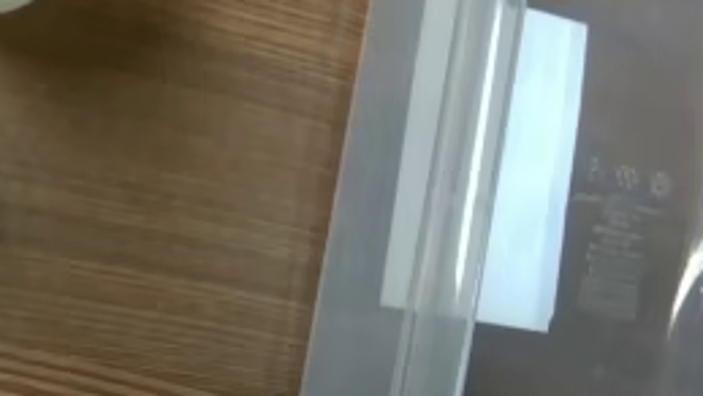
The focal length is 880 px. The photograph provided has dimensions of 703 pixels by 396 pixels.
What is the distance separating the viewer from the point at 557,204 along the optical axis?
1.167 feet

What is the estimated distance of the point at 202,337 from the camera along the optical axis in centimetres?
30.2

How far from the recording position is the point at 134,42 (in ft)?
0.98

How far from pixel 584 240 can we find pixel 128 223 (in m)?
0.18

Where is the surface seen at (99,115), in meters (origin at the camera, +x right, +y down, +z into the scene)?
(-0.086, -0.028, 0.294)

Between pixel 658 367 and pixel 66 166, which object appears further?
pixel 658 367

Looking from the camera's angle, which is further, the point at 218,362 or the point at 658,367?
the point at 658,367

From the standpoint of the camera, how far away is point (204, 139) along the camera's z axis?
306 mm

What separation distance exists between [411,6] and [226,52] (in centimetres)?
6.6

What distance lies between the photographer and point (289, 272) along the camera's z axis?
0.32m

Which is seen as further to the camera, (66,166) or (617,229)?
(617,229)

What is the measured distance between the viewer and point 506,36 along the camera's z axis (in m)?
0.20

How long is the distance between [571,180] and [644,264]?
1.87 inches

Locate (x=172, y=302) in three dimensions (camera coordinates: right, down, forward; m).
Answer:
(-0.062, 0.036, 0.299)

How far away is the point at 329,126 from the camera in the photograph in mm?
324

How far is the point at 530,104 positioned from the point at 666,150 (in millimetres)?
65

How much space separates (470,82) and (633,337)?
208mm

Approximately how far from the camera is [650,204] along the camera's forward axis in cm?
37.1

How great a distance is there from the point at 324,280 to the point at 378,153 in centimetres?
5.2

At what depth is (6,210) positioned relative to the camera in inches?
11.03

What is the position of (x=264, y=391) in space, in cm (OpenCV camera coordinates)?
(-3.1, 6.9, 30.8)
